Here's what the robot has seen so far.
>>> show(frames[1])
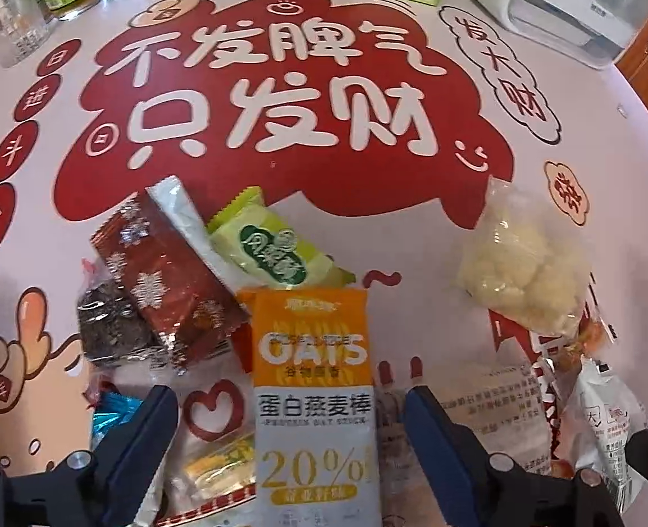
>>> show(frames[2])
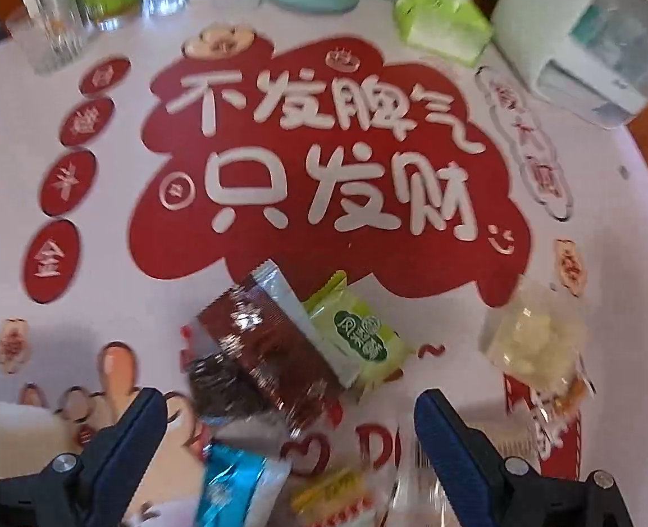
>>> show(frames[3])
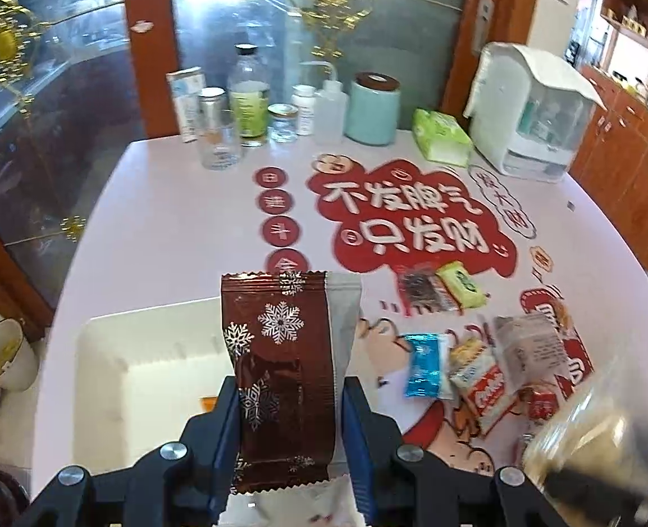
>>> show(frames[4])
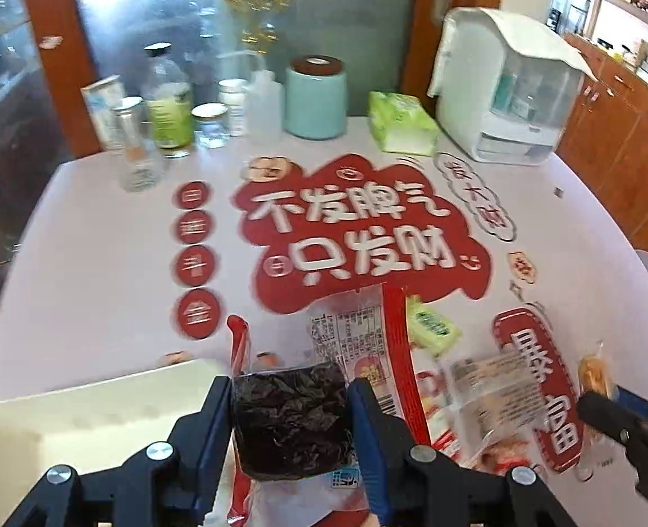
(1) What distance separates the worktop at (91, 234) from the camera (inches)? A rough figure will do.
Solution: 16 inches
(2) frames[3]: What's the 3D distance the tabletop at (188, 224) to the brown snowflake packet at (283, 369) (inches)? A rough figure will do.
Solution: 16 inches
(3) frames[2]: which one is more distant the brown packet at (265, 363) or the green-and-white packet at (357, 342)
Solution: the green-and-white packet
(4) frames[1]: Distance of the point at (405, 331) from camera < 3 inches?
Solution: no
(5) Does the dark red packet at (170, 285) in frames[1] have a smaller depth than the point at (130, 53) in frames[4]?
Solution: yes
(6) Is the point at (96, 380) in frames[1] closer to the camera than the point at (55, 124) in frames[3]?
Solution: yes
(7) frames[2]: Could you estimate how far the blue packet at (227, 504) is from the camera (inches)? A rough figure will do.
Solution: 5 inches
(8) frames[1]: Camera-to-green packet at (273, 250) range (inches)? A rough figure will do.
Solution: 6 inches
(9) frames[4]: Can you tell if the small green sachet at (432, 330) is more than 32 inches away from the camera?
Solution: no
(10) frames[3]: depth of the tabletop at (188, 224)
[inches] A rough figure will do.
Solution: 18 inches
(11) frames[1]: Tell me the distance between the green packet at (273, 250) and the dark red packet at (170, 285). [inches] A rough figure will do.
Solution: 2 inches
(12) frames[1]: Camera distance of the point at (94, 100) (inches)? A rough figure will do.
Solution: 8 inches
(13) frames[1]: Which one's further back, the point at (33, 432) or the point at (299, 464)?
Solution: the point at (33, 432)
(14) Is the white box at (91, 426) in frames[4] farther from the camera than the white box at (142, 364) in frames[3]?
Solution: no
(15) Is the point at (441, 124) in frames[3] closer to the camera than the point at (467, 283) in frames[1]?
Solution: no
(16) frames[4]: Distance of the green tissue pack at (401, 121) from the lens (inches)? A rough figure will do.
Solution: 21 inches
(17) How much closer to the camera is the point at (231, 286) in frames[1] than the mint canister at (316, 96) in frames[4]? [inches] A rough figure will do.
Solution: 15 inches
